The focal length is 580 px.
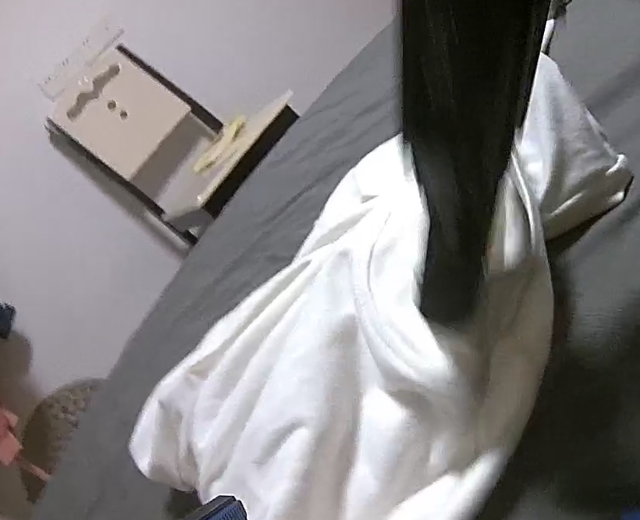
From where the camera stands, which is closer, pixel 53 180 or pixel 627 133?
pixel 627 133

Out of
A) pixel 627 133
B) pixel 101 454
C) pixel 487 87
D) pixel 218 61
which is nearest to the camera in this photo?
pixel 487 87

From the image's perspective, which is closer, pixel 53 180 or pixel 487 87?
pixel 487 87

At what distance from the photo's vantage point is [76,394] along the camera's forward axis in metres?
1.69

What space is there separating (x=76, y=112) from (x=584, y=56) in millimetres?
1657

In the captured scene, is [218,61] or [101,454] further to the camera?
[218,61]

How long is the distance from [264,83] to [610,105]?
182.4cm

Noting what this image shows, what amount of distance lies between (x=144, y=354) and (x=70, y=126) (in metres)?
1.25

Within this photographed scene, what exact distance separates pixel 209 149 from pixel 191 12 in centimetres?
56.2

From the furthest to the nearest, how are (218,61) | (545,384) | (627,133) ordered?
(218,61) → (627,133) → (545,384)

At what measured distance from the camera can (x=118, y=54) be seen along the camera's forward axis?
1.78m

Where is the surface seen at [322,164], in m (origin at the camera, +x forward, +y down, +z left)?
(0.668, -0.110, -0.001)

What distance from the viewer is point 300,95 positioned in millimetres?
2090

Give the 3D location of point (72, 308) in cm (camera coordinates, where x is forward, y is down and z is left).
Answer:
(171.8, 12.3, 77.9)

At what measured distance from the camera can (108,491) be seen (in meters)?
0.55

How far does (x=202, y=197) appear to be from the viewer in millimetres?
1512

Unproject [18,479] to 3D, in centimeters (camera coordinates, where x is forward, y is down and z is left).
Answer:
(151.5, 60.4, 94.4)

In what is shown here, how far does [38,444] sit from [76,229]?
2.164ft

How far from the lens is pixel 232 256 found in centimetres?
69.7

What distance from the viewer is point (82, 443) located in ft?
2.33

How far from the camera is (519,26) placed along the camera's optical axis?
107 mm

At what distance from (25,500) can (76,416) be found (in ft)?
1.02

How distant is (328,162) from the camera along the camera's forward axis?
0.66 metres
